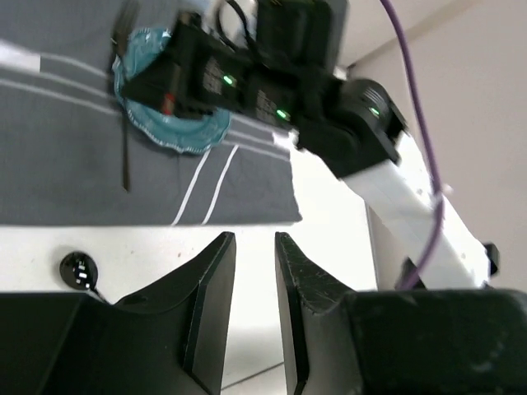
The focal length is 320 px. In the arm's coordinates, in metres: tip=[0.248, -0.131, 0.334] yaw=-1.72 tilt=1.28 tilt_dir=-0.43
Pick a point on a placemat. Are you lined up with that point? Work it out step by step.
Placemat: at (74, 189)
Where the gripper would land if it went straight down: (80, 271)
Gap right in the image ≈ -0.016 m
Gap up in the image ≈ 0.100 m
Image right, in the arm's axes = (cos(yaw), sin(yaw)) = (cos(-1.72), sin(-1.72)) = (-0.149, -0.989)
Image up, in the arm's axes = (-sin(yaw), cos(yaw)) = (0.989, -0.149)
Move = gap right * image right + gap up * image up = -0.016 * (-0.149, -0.989) + 0.100 * (0.989, -0.149) = (0.101, 0.001) m
Goal = tip + move = (0.248, -0.131) + (0.101, 0.001) = (0.349, -0.130) m
Distance to move = sqrt(0.101^2 + 0.001^2) = 0.101 m
Lined up (within 0.02 m)? 0.101 >= 0.02, so no
